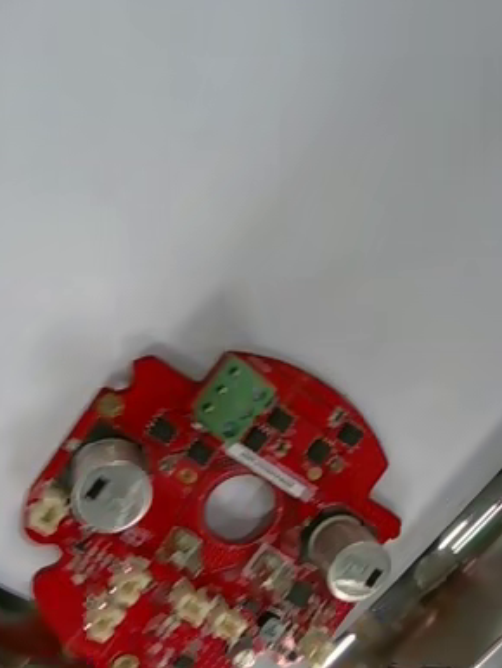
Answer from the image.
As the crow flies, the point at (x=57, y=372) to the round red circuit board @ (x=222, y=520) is 0.05 m.
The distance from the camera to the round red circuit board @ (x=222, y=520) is 0.17 m.
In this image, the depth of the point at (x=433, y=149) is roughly 0.15 m.
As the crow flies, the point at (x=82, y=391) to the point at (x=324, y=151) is 0.08 m.
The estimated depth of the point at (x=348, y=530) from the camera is 0.17 m.
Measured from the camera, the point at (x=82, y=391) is 0.16 m away.
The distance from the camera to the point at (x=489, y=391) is 0.18 m.
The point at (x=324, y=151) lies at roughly 0.15 m from the camera.
